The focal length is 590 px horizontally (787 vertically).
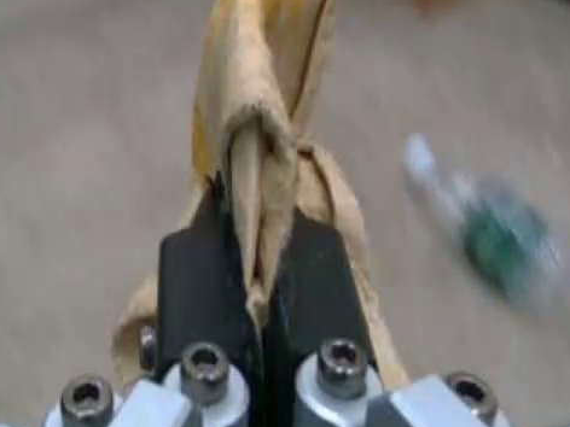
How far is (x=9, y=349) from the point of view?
40.8 centimetres

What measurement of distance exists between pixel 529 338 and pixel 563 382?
0.039 metres

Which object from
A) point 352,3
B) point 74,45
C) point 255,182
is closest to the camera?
point 255,182

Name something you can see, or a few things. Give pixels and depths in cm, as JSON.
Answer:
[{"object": "tan-brown paper packaging", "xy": [266, 87], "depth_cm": 11.8}, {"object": "bottle", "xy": [501, 238], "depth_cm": 56.5}]

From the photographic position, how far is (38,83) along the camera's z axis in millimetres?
633

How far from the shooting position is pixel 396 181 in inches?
26.55

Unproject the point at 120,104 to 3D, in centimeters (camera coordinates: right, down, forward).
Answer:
(-18.7, -9.3, 64.7)

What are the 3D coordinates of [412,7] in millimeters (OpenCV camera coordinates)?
(201, -252, 1012)

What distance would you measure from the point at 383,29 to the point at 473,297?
444 millimetres

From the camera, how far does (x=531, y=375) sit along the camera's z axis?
1.738 feet

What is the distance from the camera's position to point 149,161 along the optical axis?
0.592 metres

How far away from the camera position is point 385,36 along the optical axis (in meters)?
0.915

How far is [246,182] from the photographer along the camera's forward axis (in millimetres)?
116

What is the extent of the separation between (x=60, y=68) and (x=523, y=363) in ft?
1.741

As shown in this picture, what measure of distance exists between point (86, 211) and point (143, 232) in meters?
0.056

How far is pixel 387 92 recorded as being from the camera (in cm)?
80.4

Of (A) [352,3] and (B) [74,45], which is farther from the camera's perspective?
(A) [352,3]

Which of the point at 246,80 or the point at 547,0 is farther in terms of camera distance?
the point at 547,0
